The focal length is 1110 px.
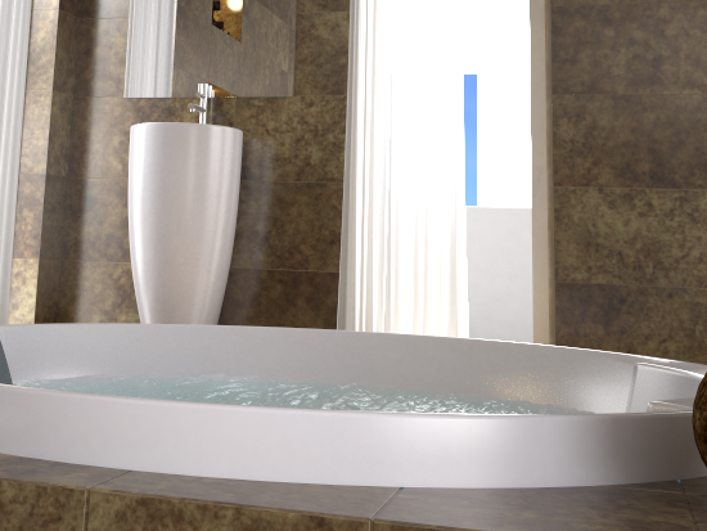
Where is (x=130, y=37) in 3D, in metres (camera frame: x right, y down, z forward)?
(-0.98, -0.99, 4.77)

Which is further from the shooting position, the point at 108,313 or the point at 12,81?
the point at 108,313

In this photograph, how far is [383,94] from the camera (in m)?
4.49

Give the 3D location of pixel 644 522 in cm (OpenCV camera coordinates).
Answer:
(32, 27, 135)

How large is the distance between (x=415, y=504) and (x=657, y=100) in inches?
129

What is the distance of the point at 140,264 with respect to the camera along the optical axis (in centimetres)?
434

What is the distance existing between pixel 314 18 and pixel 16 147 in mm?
1339

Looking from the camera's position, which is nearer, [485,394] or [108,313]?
[485,394]

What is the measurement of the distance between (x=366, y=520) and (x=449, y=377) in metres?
1.77

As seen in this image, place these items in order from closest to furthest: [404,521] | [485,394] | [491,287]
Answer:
[404,521]
[485,394]
[491,287]

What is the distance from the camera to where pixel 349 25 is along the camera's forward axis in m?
4.57

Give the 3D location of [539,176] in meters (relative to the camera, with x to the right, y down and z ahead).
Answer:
(0.73, -0.36, 4.51)

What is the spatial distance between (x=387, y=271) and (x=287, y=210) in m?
0.49

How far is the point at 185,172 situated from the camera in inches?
168

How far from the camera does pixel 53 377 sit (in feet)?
9.14

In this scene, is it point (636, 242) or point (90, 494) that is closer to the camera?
point (90, 494)

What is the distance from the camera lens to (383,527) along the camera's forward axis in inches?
50.3

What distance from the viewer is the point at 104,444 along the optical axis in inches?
58.3

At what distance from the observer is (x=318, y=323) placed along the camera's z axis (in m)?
4.59

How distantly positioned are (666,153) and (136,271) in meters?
2.07

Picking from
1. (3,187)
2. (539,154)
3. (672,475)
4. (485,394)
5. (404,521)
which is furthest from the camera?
(539,154)

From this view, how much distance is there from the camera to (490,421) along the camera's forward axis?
4.91 feet

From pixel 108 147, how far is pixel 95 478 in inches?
140
